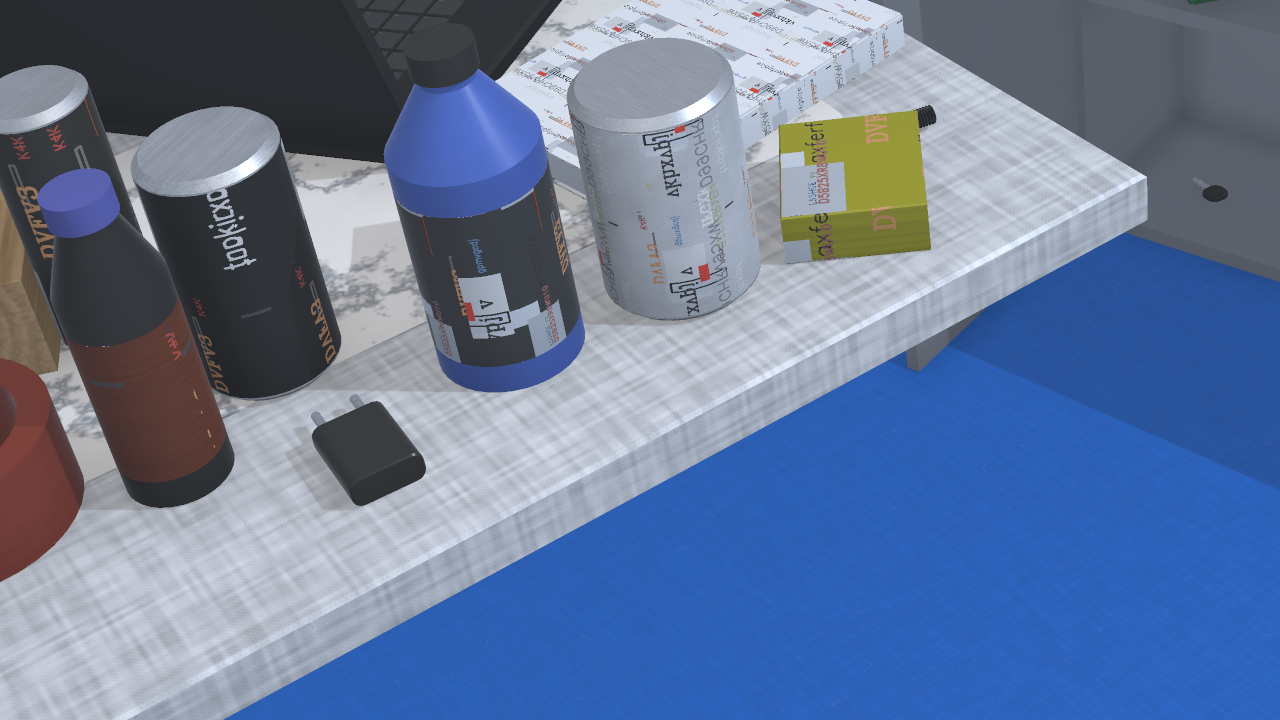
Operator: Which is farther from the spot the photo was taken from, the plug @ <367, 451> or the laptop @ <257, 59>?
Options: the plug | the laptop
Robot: the laptop
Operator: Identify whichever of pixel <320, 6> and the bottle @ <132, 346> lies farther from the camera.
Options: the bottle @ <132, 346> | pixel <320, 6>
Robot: pixel <320, 6>
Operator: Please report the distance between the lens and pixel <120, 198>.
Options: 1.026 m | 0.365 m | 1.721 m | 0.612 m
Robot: 1.026 m
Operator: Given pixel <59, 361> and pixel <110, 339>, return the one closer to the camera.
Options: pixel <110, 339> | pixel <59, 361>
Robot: pixel <110, 339>
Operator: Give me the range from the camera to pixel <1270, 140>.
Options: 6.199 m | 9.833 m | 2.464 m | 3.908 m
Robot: 2.464 m
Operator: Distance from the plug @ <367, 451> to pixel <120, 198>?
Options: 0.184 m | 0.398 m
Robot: 0.184 m
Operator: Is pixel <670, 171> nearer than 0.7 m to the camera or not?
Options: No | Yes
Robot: No
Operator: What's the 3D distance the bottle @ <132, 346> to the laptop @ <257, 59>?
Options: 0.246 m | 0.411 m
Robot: 0.246 m
